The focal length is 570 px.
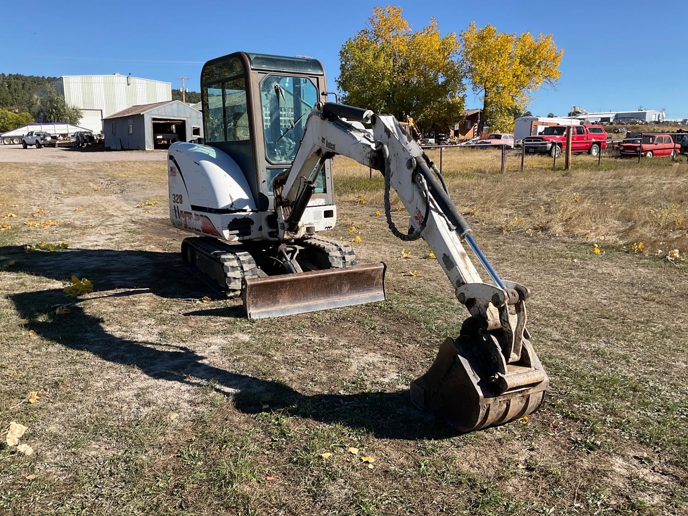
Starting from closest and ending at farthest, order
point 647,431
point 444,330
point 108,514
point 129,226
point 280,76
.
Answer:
point 108,514 < point 647,431 < point 444,330 < point 280,76 < point 129,226

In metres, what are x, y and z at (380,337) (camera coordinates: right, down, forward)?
(0.40, 0.87, 6.32)

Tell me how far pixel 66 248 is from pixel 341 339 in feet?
24.3

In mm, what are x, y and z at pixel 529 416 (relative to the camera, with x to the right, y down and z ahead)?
(1482, 1265, 4578)

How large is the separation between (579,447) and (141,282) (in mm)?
6700

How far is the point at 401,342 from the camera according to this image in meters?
6.15

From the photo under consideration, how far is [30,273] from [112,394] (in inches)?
209

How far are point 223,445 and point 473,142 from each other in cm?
4207

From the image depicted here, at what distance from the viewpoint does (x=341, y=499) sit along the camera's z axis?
3.56 metres

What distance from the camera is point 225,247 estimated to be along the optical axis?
8.26m

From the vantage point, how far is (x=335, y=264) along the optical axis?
8.03 m

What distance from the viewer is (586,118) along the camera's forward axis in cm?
7419

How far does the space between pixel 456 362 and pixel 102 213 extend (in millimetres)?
14579

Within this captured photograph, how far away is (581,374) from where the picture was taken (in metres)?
5.29

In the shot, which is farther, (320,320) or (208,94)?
(208,94)

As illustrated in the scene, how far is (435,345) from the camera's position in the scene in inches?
239

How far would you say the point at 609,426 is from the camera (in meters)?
4.38

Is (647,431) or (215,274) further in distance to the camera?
(215,274)

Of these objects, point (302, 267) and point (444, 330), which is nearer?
point (444, 330)

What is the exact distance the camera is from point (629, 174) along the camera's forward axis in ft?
65.1

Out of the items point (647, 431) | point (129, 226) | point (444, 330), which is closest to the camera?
point (647, 431)

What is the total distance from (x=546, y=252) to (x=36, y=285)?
852 centimetres

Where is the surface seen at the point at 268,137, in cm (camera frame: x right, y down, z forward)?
(-101, -160, 767)
